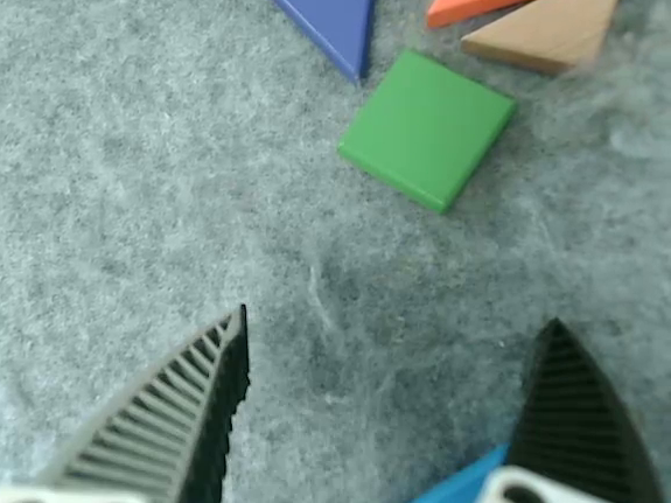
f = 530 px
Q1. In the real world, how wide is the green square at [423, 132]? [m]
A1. approx. 0.035 m

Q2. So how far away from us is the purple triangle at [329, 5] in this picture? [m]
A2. approx. 0.157 m

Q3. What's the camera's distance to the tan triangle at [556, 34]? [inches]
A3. approx. 5.5 in

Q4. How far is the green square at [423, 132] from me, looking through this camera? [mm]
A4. approx. 143 mm

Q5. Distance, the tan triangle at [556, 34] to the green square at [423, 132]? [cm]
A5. approx. 4.3 cm

